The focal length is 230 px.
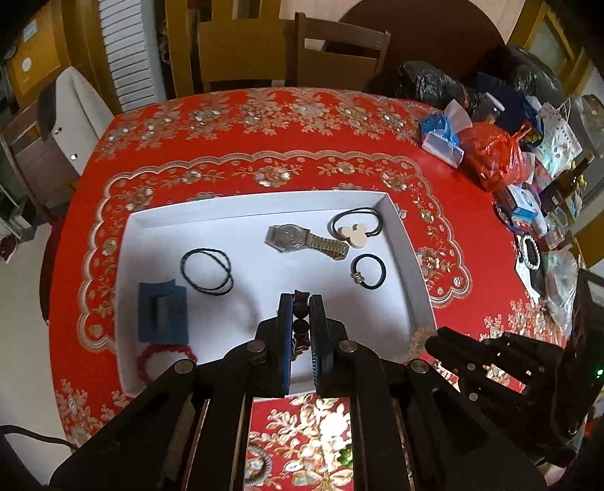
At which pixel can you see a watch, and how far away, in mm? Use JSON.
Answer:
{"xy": [291, 238], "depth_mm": 261}

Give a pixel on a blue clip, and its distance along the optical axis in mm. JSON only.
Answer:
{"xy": [162, 312], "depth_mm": 197}

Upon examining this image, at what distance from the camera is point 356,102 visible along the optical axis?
1.558 ft

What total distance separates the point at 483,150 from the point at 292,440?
0.595m

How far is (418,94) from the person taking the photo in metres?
0.614

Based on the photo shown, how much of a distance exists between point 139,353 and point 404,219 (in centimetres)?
38.8

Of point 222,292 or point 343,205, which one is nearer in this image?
point 222,292

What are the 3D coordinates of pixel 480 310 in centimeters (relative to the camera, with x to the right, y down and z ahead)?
(28.2, 9.9, 27.2)

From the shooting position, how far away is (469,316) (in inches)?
10.45

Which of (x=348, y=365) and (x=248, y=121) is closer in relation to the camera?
(x=348, y=365)

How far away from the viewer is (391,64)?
676 mm

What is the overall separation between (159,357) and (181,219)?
164 millimetres

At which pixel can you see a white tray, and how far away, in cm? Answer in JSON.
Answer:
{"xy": [412, 272], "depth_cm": 25.9}

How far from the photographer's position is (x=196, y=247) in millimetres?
255

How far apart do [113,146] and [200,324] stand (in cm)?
39.6

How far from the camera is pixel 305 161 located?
1.128 ft

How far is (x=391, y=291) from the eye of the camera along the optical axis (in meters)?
0.264

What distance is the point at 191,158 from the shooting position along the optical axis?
31.9 cm

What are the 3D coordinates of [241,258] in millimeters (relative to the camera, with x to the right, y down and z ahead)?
(-65, 13, 256)
